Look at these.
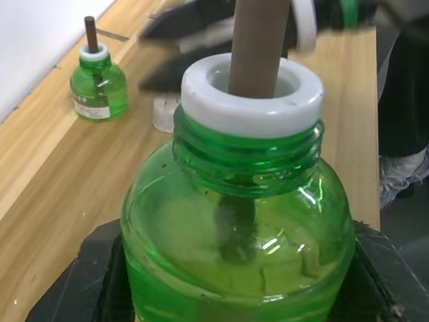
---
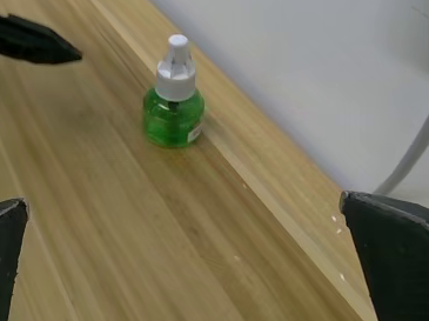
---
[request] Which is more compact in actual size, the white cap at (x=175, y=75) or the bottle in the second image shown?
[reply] the white cap
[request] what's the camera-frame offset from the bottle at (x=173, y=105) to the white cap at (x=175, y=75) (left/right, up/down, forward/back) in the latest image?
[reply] right by 0.1 centimetres, up by 1.8 centimetres and back by 1.8 centimetres
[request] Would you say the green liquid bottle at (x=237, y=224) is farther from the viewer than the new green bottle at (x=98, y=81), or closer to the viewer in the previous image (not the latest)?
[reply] closer
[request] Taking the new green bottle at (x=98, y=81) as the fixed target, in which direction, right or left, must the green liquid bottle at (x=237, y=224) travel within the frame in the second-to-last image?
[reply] left
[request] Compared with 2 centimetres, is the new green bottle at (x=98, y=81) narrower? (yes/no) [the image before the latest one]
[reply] no
